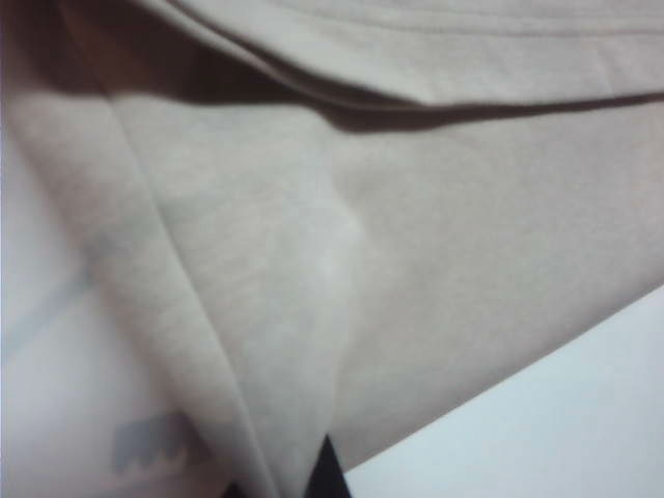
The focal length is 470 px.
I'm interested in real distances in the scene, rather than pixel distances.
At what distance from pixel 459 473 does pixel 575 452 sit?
0.141ft

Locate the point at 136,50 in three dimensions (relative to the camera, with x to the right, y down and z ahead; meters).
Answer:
(-0.043, -0.043, 0.101)

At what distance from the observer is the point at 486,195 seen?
0.145 m

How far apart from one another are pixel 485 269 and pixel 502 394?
0.037m

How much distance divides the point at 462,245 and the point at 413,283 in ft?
0.067

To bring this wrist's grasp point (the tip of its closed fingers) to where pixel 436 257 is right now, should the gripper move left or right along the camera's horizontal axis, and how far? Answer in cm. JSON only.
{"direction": "right", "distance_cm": 3.7}

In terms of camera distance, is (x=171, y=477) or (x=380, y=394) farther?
(x=380, y=394)

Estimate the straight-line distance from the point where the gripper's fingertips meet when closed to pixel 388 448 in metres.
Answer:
0.037

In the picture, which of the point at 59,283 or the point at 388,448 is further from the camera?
the point at 388,448

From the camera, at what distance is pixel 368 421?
0.121 meters

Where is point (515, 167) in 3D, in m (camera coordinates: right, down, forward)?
(0.055, -0.026, 0.150)

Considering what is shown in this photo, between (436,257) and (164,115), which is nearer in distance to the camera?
(164,115)

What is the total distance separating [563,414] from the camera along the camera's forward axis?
0.144 metres

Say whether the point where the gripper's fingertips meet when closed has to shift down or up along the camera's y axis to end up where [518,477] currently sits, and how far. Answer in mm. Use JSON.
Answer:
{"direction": "down", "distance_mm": 28}

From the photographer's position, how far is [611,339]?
0.154 meters

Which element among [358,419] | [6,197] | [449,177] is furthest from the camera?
[449,177]

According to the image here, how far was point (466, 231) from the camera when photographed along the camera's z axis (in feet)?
0.466

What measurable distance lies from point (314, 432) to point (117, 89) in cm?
8.7

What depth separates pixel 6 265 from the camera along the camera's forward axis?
0.090 m

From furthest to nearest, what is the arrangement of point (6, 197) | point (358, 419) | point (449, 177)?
1. point (449, 177)
2. point (358, 419)
3. point (6, 197)

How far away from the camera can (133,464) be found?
0.320 feet

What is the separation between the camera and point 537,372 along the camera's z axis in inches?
5.58

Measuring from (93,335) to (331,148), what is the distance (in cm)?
7.1

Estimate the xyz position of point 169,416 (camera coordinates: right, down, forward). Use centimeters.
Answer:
(-3.6, 3.5, 10.0)

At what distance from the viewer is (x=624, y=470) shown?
15.3cm

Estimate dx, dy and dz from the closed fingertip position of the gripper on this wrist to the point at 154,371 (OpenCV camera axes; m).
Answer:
(-0.030, -0.012, 0.005)

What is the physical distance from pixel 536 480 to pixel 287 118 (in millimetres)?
125
